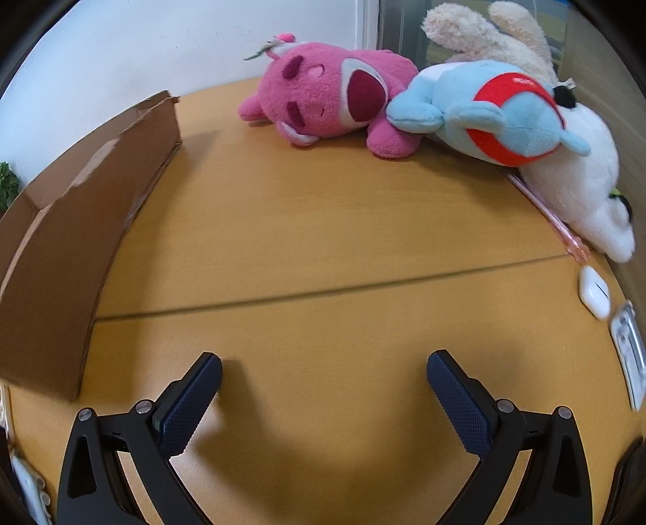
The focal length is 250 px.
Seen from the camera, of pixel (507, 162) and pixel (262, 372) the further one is pixel (507, 162).
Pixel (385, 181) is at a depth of 0.178 m.
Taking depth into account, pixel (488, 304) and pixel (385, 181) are 0.117 m apart.
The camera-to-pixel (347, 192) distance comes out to 0.171 m.
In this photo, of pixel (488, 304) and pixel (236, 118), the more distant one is pixel (236, 118).
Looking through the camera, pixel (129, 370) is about 0.101 m away.
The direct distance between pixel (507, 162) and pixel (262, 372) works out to 0.228 m.
